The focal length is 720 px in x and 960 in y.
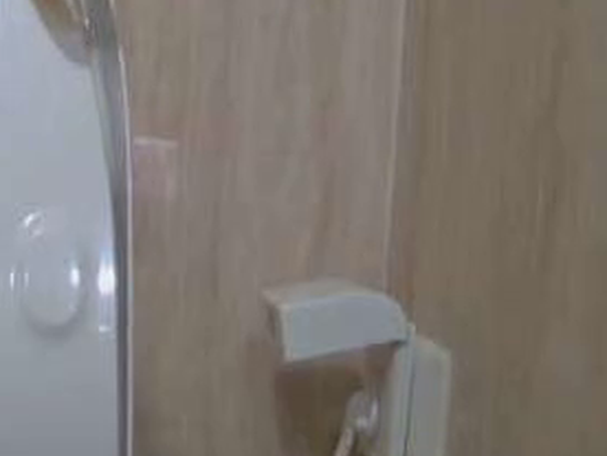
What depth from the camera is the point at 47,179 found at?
0.347 m

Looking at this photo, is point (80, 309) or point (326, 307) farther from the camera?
point (326, 307)

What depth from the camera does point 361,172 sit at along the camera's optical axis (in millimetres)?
731

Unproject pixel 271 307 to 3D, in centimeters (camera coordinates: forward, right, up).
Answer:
(64.1, -3.1, -5.3)

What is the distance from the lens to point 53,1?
0.375m

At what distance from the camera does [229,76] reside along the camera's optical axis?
0.705 metres

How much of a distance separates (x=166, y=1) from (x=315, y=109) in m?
0.165

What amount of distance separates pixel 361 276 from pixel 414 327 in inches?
2.51

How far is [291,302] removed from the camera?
62.3 centimetres

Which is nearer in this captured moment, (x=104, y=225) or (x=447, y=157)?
(x=104, y=225)

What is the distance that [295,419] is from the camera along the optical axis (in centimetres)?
70.4

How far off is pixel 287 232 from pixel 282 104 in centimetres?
9.4

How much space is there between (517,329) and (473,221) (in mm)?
94

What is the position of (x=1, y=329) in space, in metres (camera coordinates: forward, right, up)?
(0.323, -0.144, -0.035)

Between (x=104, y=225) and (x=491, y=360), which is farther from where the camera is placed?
(x=491, y=360)

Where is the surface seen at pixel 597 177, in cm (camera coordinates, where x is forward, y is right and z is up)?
(52.3, 19.9, 2.4)

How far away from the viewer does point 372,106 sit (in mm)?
739

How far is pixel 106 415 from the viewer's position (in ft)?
1.075

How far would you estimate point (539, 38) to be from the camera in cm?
59.7

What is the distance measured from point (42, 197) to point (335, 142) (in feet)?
1.368

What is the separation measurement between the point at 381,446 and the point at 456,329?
10.4 centimetres
